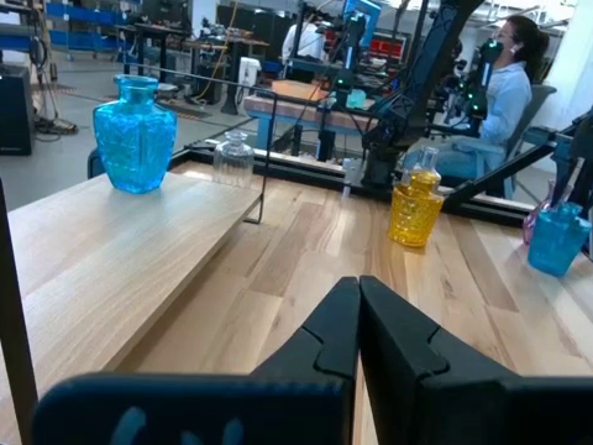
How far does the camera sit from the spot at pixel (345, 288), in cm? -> The camera is 9.4 centimeters from the spot at pixel (345, 288).
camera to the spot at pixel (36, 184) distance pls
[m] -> Roughly 2.667 meters from the viewpoint.
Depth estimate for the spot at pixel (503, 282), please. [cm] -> Approximately 50.8 centimeters.
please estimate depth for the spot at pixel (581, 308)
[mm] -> Estimated at 474 millimeters.
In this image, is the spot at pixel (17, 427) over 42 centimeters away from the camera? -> No
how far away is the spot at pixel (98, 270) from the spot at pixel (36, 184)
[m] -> About 2.786 meters, straight-line.
